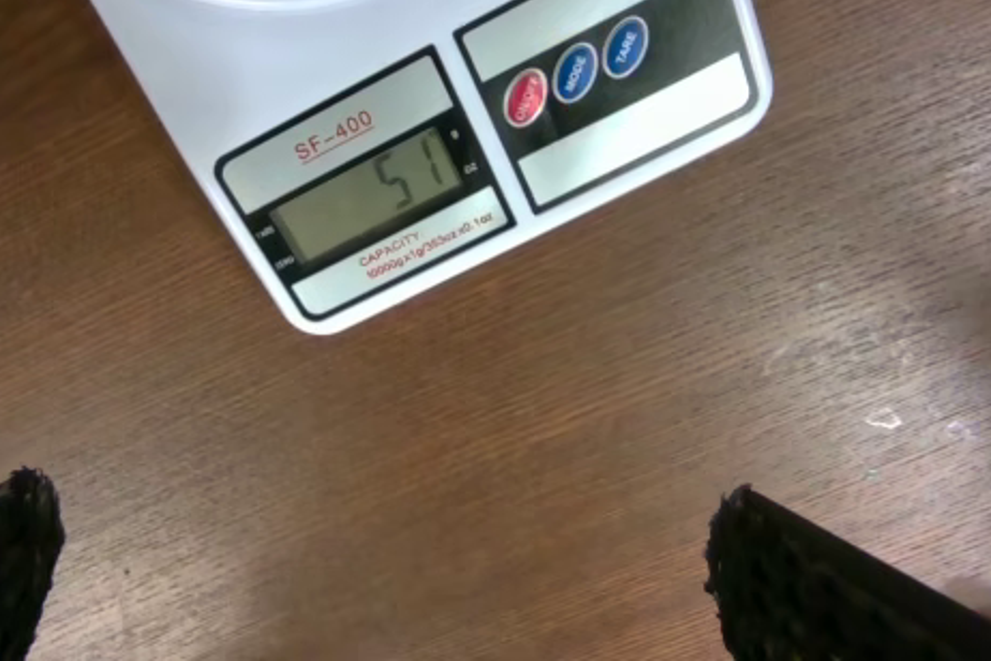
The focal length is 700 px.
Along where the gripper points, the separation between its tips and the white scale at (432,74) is 118 millimeters.
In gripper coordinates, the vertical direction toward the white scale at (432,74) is up.
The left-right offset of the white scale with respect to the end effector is 9 millimeters to the right.
